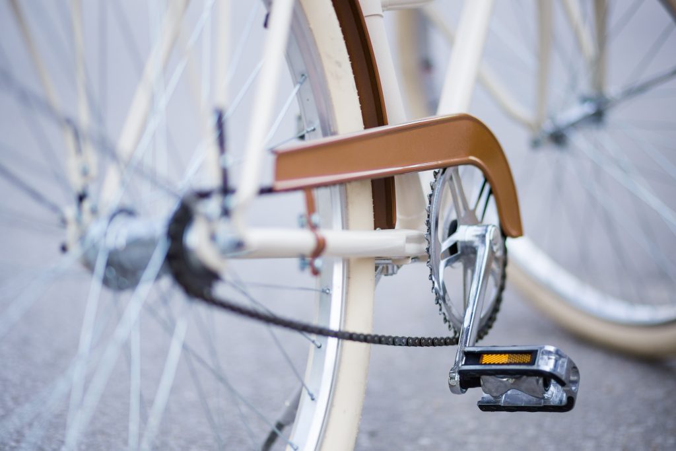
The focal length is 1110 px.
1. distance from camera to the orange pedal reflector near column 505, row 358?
approx. 44.9 inches
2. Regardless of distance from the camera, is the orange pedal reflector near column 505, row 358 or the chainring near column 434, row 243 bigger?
the chainring
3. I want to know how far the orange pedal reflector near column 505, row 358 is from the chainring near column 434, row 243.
approx. 5.5 inches
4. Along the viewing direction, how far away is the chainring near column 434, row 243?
approx. 46.0 inches
